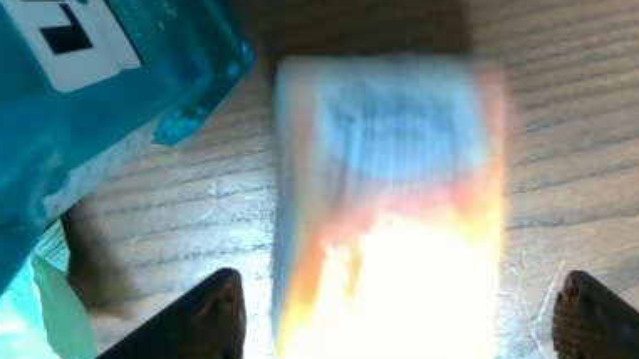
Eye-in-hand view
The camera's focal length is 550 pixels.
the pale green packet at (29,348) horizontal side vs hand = left
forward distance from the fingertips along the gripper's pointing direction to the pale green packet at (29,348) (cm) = 1.1
